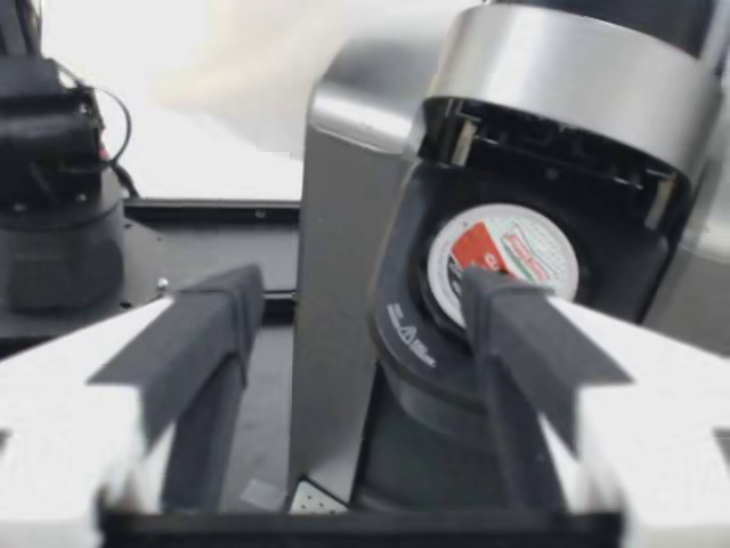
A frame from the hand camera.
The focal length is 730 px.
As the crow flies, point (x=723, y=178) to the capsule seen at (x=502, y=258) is 4.7 inches.
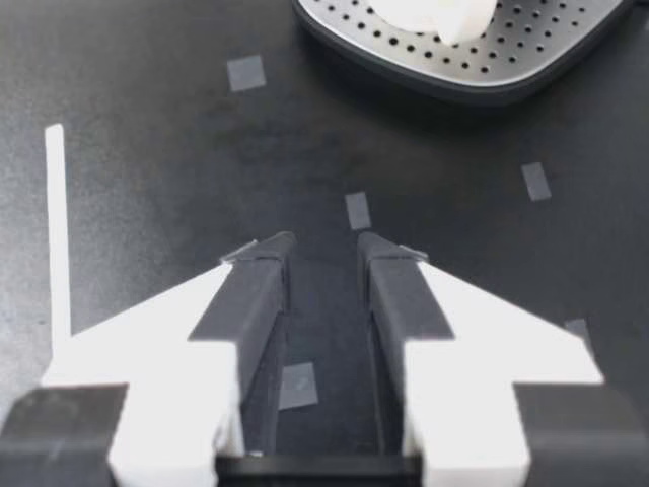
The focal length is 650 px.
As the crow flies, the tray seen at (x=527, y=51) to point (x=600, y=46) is 2.4 inches.
